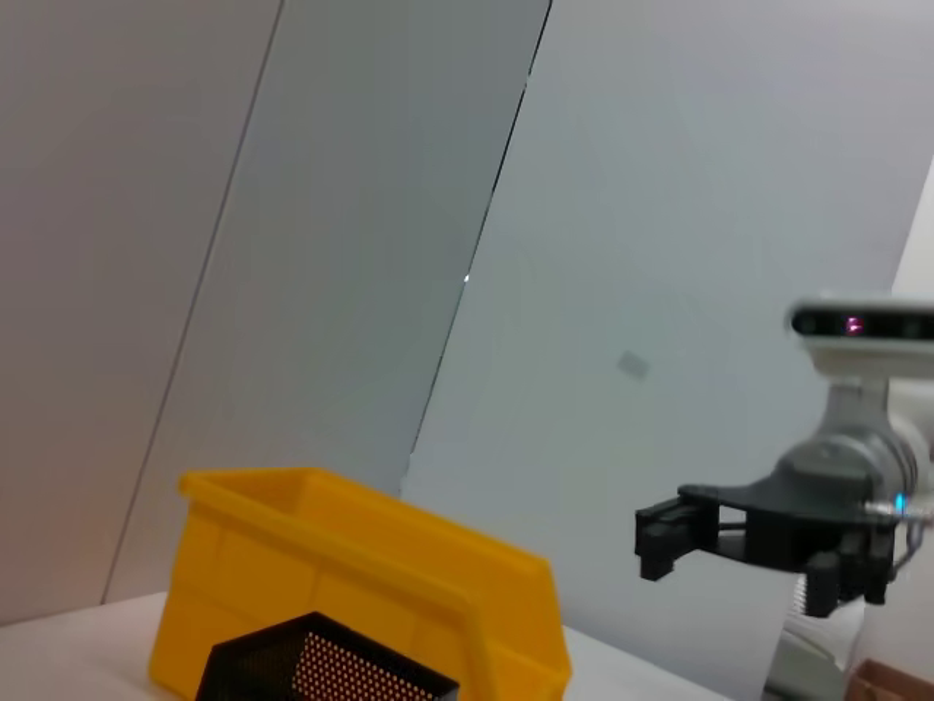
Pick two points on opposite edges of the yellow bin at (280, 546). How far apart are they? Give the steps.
True size ≈ 22.6 cm
Edges: (173, 583), (554, 585)
Size in the image = √((554 − 173)² + (585 − 583)²) = 381 px
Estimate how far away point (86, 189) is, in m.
0.492
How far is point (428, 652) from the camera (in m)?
0.443
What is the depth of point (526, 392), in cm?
93.5
